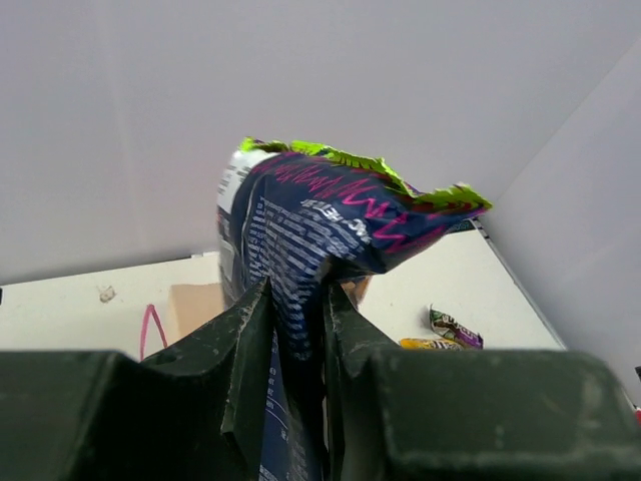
So is the surface at 93,365 further from the camera than 0.7 in, would you say? Format: JSON
=> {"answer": true}
I want to know how far the surface at 275,124 is from the camera. Report lengths in inches. Format: JSON
=> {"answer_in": 22.5}
the surface at 90,244 vs the surface at 602,215, which is further away
Format: JSON
=> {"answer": "surface at 602,215"}
Tell me which of the surface at 383,247 and the surface at 498,329 is more distant from the lens. Format: JSON
=> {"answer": "surface at 498,329"}
Could you estimate how far the surface at 591,125 is from the camera? Report lengths in inches. Format: JSON
=> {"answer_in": 29.2}
How far does the surface at 383,247 sit from the surface at 93,365? Report lengths in inches. Format: JSON
=> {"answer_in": 3.9}
What's the as-the-crow-flies distance from the surface at 591,125 to the surface at 498,329? Report lengths in inches. Format: JSON
=> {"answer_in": 17.0}
